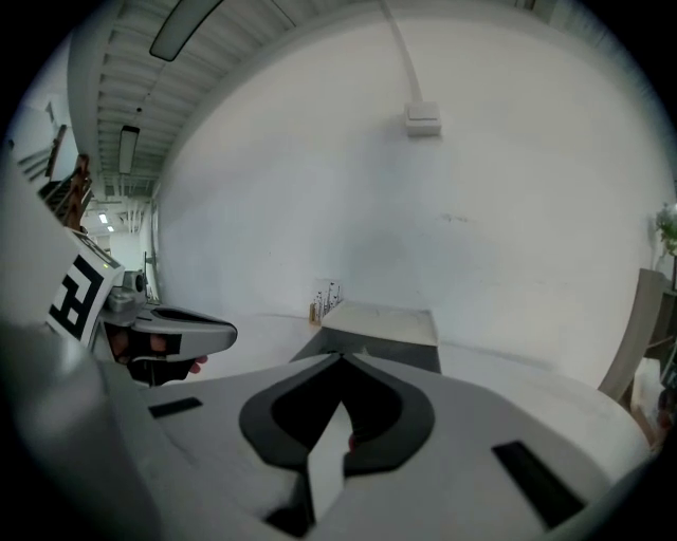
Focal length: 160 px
straight-line distance pixel (422, 142) to pixel (259, 207) (m) = 0.573
pixel (259, 207) depth (from camera) (m) = 0.544
pixel (425, 193) distance from viewpoint (m) = 0.334
